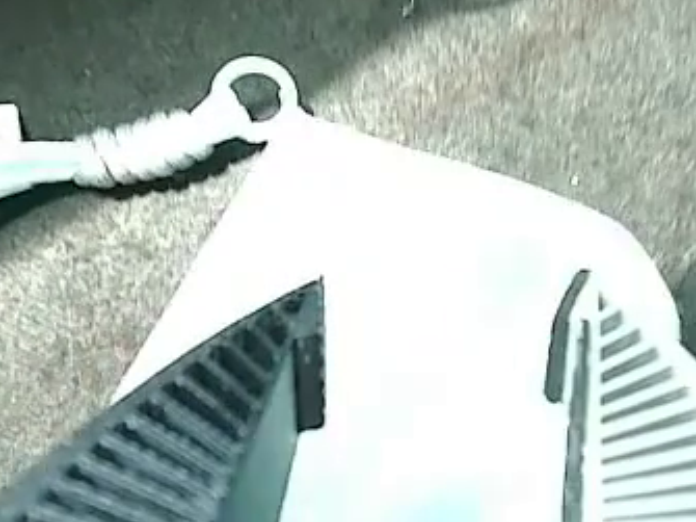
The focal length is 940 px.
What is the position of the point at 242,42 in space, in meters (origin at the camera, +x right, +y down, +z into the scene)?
(-0.033, -0.067, 0.288)

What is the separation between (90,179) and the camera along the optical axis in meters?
0.288

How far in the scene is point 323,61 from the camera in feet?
0.926

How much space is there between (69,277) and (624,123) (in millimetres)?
170

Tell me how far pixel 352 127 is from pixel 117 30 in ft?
0.269

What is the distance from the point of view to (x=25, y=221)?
0.294 meters

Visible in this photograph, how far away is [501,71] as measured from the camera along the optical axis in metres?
0.273

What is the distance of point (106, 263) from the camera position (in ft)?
0.942

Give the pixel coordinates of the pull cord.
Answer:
(144,150)

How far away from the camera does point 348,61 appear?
0.281 metres

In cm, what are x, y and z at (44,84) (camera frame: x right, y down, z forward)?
(-9.4, -5.5, 29.7)

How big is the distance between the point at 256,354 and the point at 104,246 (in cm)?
17.7

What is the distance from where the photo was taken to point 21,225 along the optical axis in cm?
29.4

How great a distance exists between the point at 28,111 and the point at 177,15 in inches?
2.15

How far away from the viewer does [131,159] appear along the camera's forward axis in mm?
285
